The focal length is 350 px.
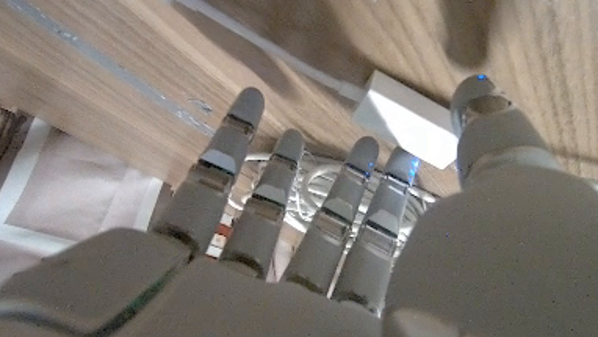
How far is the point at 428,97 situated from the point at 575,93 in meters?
0.055

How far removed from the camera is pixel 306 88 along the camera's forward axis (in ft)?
0.616

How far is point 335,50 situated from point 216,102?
0.109 m

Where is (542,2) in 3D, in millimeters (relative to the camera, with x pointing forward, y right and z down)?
(105, 74, -46)

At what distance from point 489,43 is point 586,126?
61 millimetres

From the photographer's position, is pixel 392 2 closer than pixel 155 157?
Yes

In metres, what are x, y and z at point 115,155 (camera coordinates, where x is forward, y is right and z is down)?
(0.479, -0.241, -0.013)

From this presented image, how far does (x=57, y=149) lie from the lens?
0.438m

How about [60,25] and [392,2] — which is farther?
[60,25]

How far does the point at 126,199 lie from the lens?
19.41 inches

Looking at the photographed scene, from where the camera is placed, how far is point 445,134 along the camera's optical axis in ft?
0.502

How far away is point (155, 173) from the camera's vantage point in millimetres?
496

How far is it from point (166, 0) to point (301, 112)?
0.085m

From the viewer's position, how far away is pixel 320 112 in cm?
20.3

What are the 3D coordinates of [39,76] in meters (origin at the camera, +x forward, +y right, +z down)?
(0.299, -0.205, -0.066)

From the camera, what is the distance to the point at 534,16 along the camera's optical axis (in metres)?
0.109

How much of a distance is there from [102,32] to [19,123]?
0.299 meters

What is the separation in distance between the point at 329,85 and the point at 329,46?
0.086 feet

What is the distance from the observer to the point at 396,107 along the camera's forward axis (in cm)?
15.2

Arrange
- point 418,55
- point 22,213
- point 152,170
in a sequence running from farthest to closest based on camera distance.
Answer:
point 152,170
point 22,213
point 418,55

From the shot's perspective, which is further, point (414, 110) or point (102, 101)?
point (102, 101)

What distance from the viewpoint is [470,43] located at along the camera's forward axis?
12.7 centimetres

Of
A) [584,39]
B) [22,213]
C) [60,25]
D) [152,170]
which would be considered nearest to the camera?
[584,39]
